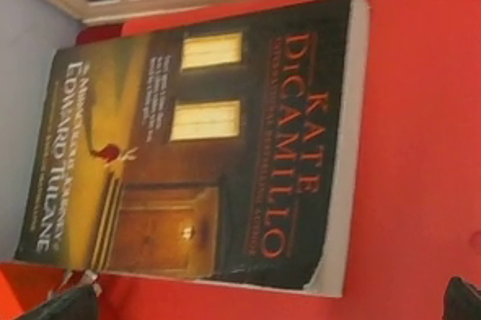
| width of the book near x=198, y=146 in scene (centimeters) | 12.5 |
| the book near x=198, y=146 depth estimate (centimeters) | 30.3 |
